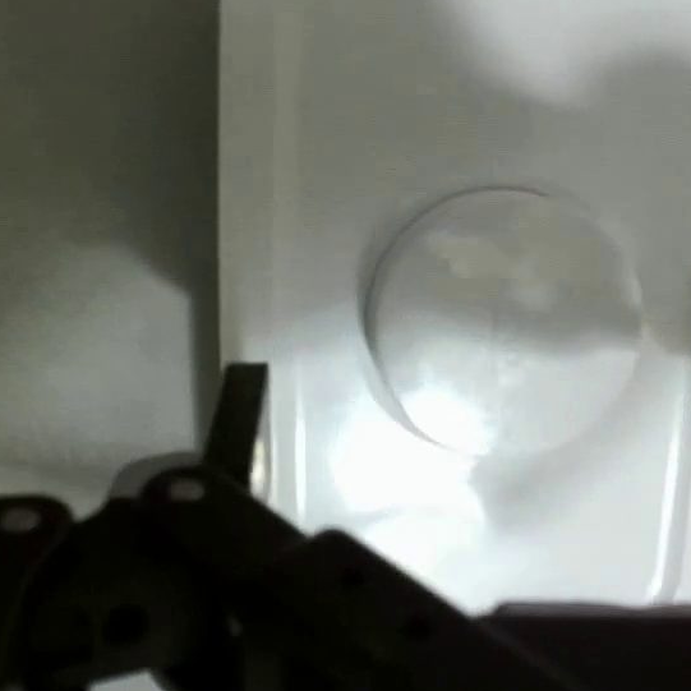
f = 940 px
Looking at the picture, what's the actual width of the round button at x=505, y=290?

Probably around 6.3 cm.

